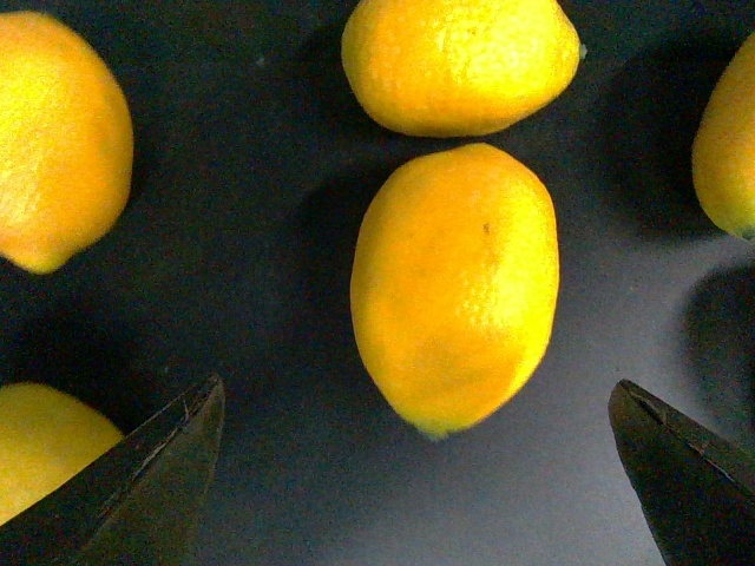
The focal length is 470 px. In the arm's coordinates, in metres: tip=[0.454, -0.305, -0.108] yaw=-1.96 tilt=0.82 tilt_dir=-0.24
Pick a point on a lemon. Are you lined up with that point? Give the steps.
Lemon: at (454, 284)
Going straight down, the gripper lands at: (422, 401)
Gap right in the picture ≈ 0.010 m
Gap up in the picture ≈ 0.028 m
Picture right, in the arm's axes = (cos(yaw), sin(yaw)) = (cos(-1.96), sin(-1.96)) = (-0.379, -0.925)
Picture up, in the arm's axes = (-sin(yaw), cos(yaw)) = (0.925, -0.379)
Move = gap right × picture right + gap up × picture up = 0.010 × (-0.379, -0.925) + 0.028 × (0.925, -0.379) = (0.022, -0.020) m
Target = tip + move = (0.454, -0.305) + (0.022, -0.020) = (0.476, -0.325) m
Distance to move = √(0.022² + (-0.020)²) = 0.030 m
Lined up (within 0.02 m)? 0.030 ≥ 0.02, so no
